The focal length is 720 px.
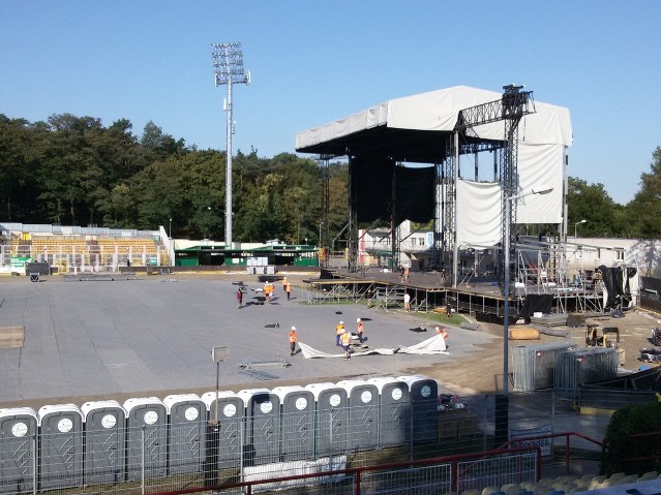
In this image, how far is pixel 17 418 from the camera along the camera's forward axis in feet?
41.1

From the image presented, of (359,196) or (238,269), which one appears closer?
(359,196)

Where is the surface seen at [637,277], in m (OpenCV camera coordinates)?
(18.32, 1.79, 42.81)

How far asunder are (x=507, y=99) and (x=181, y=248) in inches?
1887

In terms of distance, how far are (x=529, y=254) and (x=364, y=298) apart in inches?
516

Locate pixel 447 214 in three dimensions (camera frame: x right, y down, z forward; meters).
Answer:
(7.76, -2.20, 47.78)

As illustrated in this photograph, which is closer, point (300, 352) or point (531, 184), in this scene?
point (300, 352)

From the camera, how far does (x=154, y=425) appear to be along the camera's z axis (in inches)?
517

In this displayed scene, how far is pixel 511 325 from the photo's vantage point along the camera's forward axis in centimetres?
3655

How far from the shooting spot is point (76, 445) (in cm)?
1286

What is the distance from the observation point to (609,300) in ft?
135

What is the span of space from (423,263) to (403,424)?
144 feet

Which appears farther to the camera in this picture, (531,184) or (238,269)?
(238,269)

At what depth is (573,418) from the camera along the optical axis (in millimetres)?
17335

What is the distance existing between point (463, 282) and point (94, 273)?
1466 inches

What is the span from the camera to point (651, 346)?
2965 centimetres

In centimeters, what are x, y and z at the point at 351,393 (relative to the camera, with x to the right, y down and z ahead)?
(43, 305, 1507)

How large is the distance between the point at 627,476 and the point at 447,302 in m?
33.9

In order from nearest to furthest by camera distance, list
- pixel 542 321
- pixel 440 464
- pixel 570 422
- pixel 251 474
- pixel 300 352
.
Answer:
1. pixel 440 464
2. pixel 251 474
3. pixel 570 422
4. pixel 300 352
5. pixel 542 321

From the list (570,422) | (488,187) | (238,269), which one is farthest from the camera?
(238,269)

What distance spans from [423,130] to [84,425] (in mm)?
36631

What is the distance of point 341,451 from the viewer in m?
14.6

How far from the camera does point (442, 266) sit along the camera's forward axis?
53.2 meters
